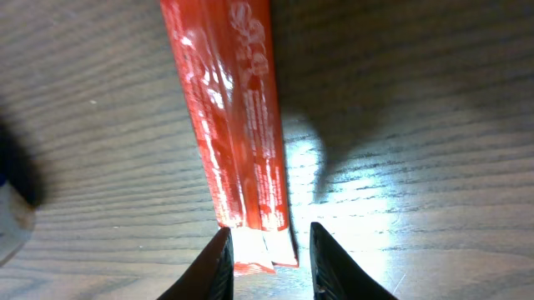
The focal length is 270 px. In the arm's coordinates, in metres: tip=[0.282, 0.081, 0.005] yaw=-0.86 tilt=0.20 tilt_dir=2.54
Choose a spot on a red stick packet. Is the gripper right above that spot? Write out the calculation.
Red stick packet: at (219, 29)
Spot straight below the gripper: (270, 222)
Offset right in the image ≈ -0.014 m
Offset up in the image ≈ 0.070 m
Image right, in the arm's axes = (cos(yaw), sin(yaw)) = (cos(-0.86), sin(-0.86)) = (0.652, -0.758)
Image up, in the arm's axes = (-sin(yaw), cos(yaw)) = (0.758, 0.652)
Move = offset right × image right + offset up × image up = -0.014 × (0.652, -0.758) + 0.070 × (0.758, 0.652) = (0.044, 0.056) m
New position = tip + move = (0.282, 0.081) + (0.044, 0.056) = (0.326, 0.137) m
Distance to move = √(0.044² + 0.056²) = 0.071 m
Lined up (within 0.02 m)? 0.071 ≥ 0.02, so no
